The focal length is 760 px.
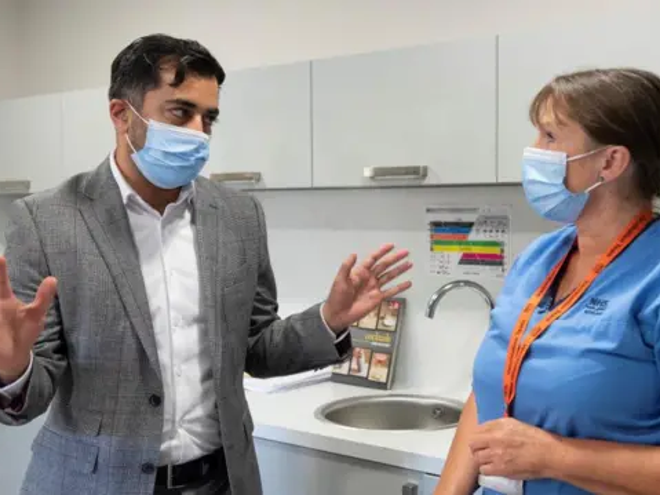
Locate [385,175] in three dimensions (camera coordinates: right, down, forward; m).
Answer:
(0.16, -0.21, 2.24)

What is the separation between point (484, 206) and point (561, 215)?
1.18 meters

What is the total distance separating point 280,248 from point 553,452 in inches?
76.5

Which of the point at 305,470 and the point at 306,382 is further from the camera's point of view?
the point at 306,382

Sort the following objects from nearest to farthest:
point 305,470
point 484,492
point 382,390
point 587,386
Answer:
point 587,386 < point 484,492 < point 305,470 < point 382,390

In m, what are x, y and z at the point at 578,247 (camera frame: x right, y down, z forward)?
(0.45, 0.00, 1.35)

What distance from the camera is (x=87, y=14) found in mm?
3579

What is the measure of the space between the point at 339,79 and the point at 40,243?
117 centimetres

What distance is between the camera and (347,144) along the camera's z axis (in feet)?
7.65

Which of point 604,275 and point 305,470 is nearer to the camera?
point 604,275

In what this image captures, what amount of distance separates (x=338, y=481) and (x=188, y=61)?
1156 mm

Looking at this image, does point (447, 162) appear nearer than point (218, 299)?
No

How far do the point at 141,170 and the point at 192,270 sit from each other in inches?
9.0

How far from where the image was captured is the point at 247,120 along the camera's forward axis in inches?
101

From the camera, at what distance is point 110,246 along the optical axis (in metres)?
1.48

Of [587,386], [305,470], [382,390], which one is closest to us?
[587,386]

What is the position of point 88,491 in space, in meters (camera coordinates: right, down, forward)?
(-0.44, 0.45, 1.42)

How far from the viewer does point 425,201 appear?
2595mm

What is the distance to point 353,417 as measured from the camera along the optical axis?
2.45m

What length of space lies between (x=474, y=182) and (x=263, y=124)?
780mm

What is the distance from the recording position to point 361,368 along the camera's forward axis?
2.68m

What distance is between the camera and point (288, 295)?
2.97 meters

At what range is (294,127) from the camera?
2.45 metres
